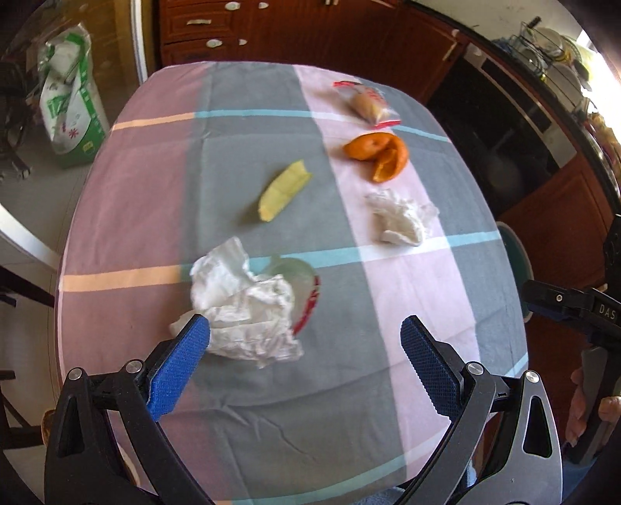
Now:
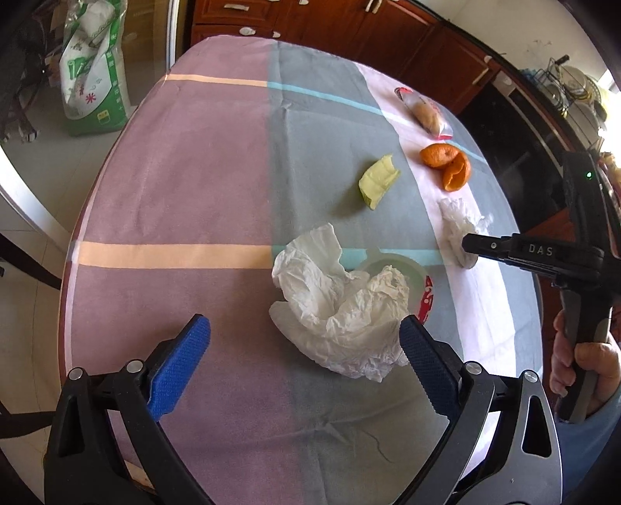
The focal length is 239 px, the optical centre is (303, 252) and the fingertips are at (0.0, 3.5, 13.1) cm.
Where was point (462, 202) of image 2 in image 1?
[392, 192]
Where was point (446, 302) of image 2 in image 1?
[361, 298]
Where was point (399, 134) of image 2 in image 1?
[324, 133]
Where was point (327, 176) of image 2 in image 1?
[234, 195]
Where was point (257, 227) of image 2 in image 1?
[171, 251]
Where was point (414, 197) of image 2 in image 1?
[331, 196]
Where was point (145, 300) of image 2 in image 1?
[103, 312]
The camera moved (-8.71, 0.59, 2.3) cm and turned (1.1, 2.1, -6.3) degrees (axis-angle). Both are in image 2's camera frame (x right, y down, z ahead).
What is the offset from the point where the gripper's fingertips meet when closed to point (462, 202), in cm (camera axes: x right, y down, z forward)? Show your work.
Same point in image 1: (392, 192)
Lens distortion: too large to triangulate
Depth ≈ 22.9 cm
Right of the camera ≈ 18.4 cm
Down from the camera ≈ -5.8 cm
Offset = (right, down, depth) − fingertips = (18.4, -5.8, 22.9) − (0.0, 3.5, 13.1) = (18.4, -9.3, 9.8) cm
Between the fingers? no
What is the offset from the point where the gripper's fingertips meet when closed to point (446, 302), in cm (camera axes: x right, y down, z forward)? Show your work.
Same point in image 1: (361, 298)
Lens distortion: too large to triangulate
Depth ≈ 18.1 cm
Right of the camera ≈ 12.7 cm
Down from the camera ≈ 4.4 cm
Offset = (right, down, depth) − fingertips = (12.7, 4.4, 18.1) − (0.0, 3.5, 13.1) = (12.7, 0.9, 5.0) cm
Between the fingers? no
